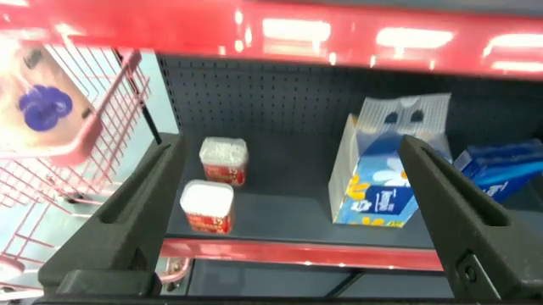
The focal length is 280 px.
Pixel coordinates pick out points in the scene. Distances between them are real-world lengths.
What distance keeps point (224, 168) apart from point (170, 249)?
0.594 feet

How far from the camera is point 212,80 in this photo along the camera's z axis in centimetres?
60.2

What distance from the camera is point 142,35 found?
19.8 cm

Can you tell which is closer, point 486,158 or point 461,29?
point 461,29

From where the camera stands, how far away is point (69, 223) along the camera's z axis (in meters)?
1.11

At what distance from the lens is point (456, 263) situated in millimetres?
88

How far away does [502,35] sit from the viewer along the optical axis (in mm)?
192

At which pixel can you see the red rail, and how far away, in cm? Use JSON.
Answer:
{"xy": [340, 34], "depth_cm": 19.3}

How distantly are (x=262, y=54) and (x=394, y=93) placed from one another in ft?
1.62

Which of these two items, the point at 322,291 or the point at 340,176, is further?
the point at 322,291

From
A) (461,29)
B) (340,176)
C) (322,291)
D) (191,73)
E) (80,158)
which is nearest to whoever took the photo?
(461,29)

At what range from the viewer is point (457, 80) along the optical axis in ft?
1.90

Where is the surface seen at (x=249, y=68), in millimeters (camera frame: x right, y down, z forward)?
(-49, -172, 576)

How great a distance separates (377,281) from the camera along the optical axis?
0.84 meters

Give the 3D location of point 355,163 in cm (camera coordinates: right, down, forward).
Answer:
(12.1, 1.9, 40.9)

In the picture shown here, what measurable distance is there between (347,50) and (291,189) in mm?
421

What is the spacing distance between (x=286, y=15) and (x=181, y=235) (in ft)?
1.47

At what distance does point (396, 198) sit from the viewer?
46.4 centimetres
